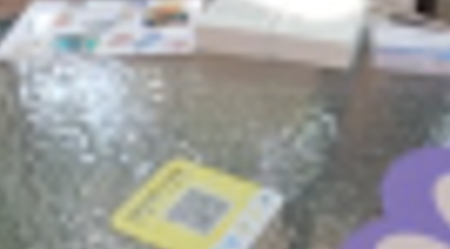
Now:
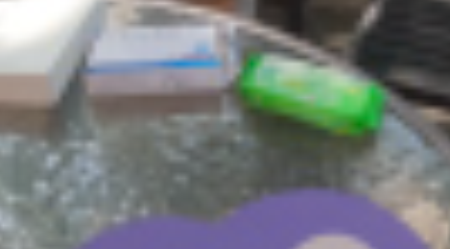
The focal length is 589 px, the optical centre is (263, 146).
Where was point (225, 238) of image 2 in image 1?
out of view
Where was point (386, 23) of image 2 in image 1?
out of view
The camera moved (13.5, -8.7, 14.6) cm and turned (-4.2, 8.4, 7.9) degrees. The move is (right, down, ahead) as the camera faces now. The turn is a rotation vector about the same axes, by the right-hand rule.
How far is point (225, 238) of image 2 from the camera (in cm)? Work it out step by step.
In image 1: out of view, so can't triangulate
Depth by eye ≈ 30.2 cm
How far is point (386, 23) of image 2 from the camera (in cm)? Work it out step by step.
In image 1: out of view, so can't triangulate
Depth by eye ≈ 114.4 cm
